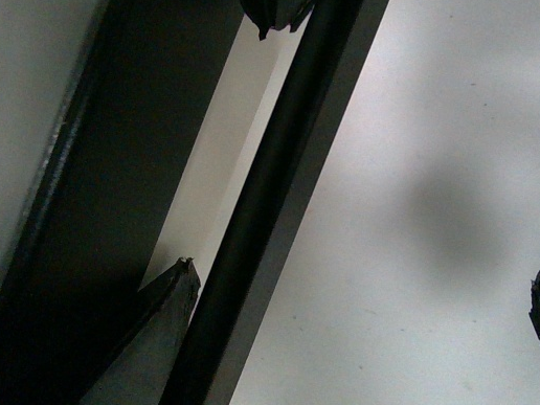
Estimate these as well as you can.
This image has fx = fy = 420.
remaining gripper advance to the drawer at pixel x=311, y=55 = 0.5 cm
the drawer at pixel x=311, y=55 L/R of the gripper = Left
